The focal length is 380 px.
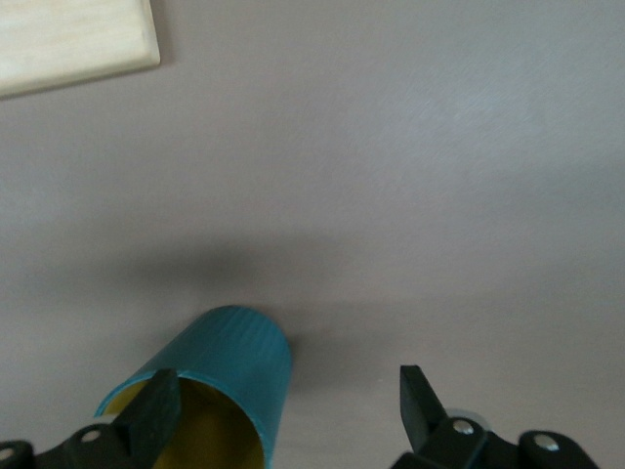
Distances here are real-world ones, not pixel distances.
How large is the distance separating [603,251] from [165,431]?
0.816 feet

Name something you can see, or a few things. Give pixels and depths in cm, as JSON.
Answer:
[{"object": "cup", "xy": [239, 363], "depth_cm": 17.9}]

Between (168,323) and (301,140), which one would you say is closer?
(301,140)

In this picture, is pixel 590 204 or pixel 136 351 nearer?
pixel 590 204

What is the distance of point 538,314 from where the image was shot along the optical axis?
22.9cm

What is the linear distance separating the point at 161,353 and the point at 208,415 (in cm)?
4.8

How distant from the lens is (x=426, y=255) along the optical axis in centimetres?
22.8

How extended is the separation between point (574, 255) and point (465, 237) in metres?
0.066

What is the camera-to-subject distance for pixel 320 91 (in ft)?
0.716

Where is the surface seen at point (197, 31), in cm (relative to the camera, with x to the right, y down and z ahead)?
(-6.8, -11.8, 21.7)

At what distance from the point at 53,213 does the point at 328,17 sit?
8.13 inches

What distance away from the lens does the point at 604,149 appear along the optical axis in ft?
0.702

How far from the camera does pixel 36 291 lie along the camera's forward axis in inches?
9.64

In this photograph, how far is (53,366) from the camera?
0.826 feet

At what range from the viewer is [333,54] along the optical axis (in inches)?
8.47

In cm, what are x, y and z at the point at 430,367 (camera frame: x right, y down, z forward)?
(7.3, 8.3, 23.7)

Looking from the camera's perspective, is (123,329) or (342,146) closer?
(342,146)

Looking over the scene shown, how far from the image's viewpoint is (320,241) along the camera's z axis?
0.756ft
